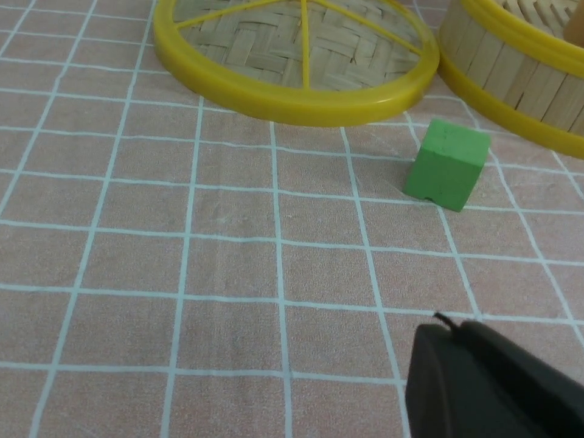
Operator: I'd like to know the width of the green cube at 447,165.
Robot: Approx. 0.035 m
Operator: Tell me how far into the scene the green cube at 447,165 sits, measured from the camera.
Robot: Approx. 0.306 m
